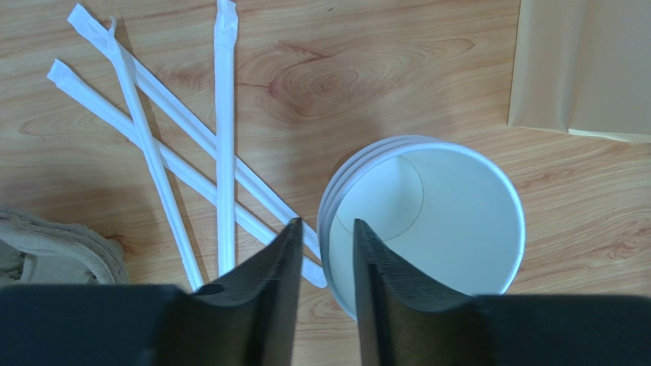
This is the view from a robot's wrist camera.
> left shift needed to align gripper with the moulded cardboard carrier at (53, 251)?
yep
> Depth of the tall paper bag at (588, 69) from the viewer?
183 millimeters
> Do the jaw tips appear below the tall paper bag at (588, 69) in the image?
yep
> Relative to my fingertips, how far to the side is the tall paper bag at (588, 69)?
right 145 millimeters
